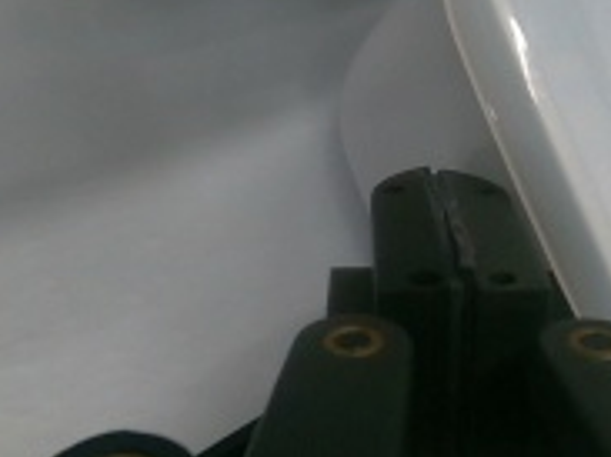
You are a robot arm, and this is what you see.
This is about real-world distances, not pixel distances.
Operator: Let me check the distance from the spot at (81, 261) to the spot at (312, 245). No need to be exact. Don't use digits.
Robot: four centimetres
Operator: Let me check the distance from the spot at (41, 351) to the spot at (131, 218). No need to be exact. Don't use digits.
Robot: three centimetres
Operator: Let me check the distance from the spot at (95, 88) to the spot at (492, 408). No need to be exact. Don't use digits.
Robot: nine centimetres
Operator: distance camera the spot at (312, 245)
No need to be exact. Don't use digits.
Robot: fourteen centimetres
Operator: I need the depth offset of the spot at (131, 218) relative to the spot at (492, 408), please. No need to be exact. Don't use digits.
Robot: five centimetres
